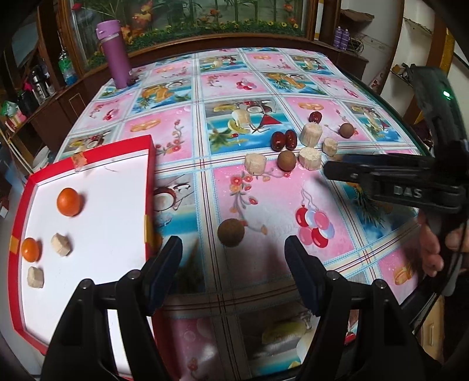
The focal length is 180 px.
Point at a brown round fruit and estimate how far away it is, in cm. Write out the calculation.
Pixel: (230, 232)
Edge pixels: (230, 218), (230, 246)
Size in pixels = 246 - 218 = 28 px
True size ~ 2.5 cm
Depth = focal length * true size / size in pixels = 180 * 2.5 / 28 = 16.1 cm
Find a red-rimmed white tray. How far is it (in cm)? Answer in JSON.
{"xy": [111, 233], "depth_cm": 14.5}
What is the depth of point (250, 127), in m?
0.231
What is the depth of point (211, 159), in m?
0.201
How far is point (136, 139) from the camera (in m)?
0.186
